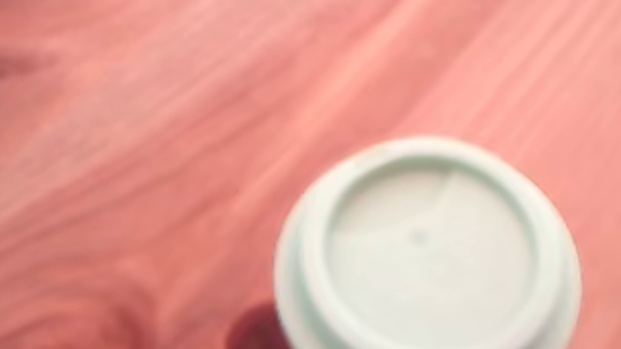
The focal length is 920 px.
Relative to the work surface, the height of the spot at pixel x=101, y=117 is 0.0 inches.
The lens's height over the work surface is 5.4 inches.
